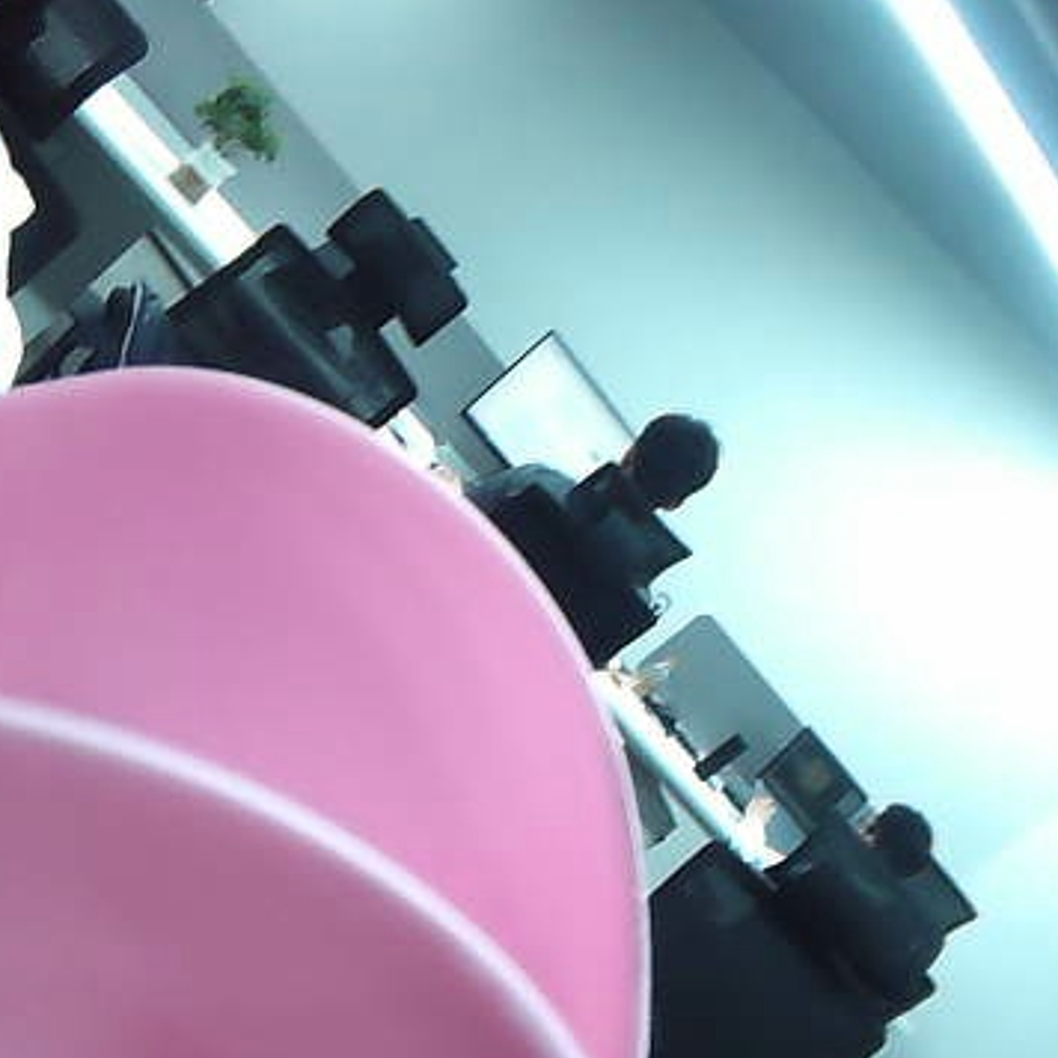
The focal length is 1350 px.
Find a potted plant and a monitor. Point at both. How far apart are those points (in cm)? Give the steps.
Potted plant: at (239, 123), depth ≈ 318.5 cm
Monitor: at (542, 408), depth ≈ 363.0 cm
Difference across the image ≈ 92.1 cm
Depth difference = 363.0 − 318.5 = 44.5 cm
Straight-line distance = √(difference across the image² + depth difference²) = √(92.1² + 44.5²) = 102.3 cm
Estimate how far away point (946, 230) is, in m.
3.91
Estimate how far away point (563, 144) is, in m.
3.88
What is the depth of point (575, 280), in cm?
386.4
